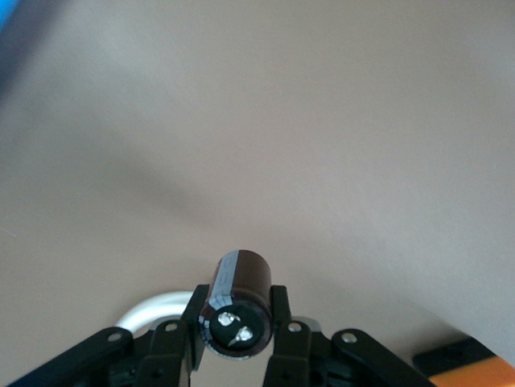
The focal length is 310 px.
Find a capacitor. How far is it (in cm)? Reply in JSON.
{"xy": [239, 300], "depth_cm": 11.8}
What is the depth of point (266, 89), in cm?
27.5
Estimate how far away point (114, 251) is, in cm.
28.5
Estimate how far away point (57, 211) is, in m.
0.28
